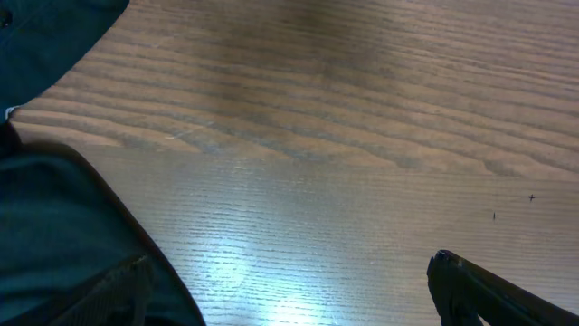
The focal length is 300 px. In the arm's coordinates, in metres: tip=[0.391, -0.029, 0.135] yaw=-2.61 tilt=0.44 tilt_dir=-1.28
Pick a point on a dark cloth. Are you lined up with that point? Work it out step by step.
Dark cloth: pixel (71, 232)
Where the gripper would land: (271, 198)
Offset right in the image ≈ -0.151 m
Offset up in the image ≈ -0.024 m
Image right, in the arm's axes = (cos(yaw), sin(yaw)) = (cos(-2.61), sin(-2.61)) = (-0.862, -0.507)
Image up, in the arm's axes = (-sin(yaw), cos(yaw)) = (0.507, -0.862)
Move = offset right × image right + offset up × image up = -0.151 × (-0.862, -0.507) + (-0.024) × (0.507, -0.862) = (0.118, 0.097) m
Goal = tip + move = (0.391, -0.029) + (0.118, 0.097) = (0.509, 0.068) m
Distance to move = √(0.118² + 0.097²) = 0.153 m
Lined up (within 0.02 m)? 0.153 ≥ 0.02, so no
